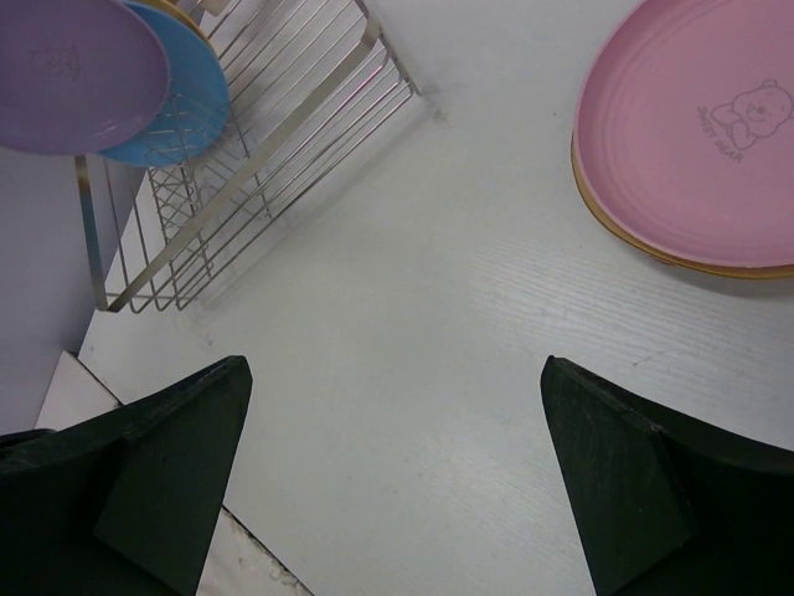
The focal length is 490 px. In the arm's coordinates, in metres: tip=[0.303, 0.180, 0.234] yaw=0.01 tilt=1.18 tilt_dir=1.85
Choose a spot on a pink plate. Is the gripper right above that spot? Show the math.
Pink plate: at (685, 133)
Where the gripper would land: (574, 394)
Error right in the picture ≈ 0.089 m
Error up in the picture ≈ 0.159 m
Picture right, in the arm's axes = (cos(yaw), sin(yaw)) = (cos(0.01), sin(0.01)) = (1.000, 0.010)
Picture up, in the arm's axes = (-sin(yaw), cos(yaw)) = (-0.010, 1.000)
Move = error right × picture right + error up × picture up = 0.089 × (1.000, 0.010) + 0.159 × (-0.010, 1.000) = (0.087, 0.160) m
Target = tip + move = (0.303, 0.180) + (0.087, 0.160) = (0.390, 0.340) m
Length of the move = √(0.087² + 0.160²) = 0.182 m
Lined up (within 0.02 m)? 0.182 ≥ 0.02, so no
